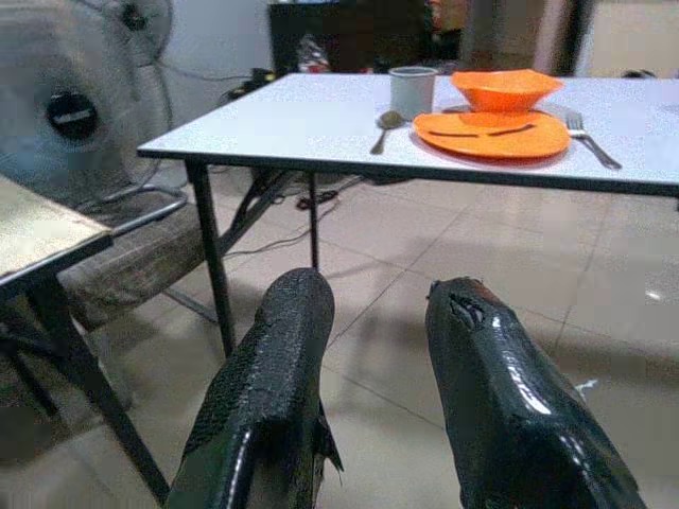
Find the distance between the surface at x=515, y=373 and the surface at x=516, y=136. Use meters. My estimate is 0.638 m.
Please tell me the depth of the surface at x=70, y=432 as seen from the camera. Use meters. I'd estimate 0.949 m.
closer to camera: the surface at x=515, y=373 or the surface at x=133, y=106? It's the surface at x=515, y=373.
